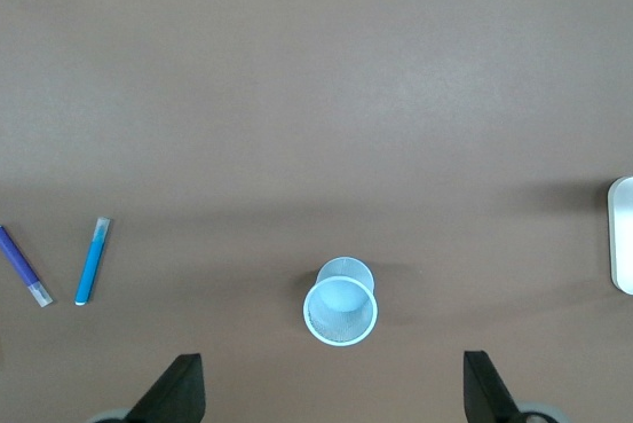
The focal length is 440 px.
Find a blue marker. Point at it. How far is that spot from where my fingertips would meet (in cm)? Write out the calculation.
Where the fingertips would meet: at (334, 360), depth: about 16.4 cm
Blue marker: at (102, 225), depth: about 61.8 cm
Forward = object depth - fingertip depth = 61.8 - 16.4 = 45.4 cm
Right of the fingertips: about -35.5 cm
Down from the fingertips: about -2.3 cm
Total distance = sqrt(forward^2 + right^2 + down^2) = sqrt(45.4^2 + (-35.5)^2 + (-2.3)^2) = 57.7 cm
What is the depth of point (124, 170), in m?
0.612
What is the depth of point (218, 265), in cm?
63.0
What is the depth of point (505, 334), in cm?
64.3
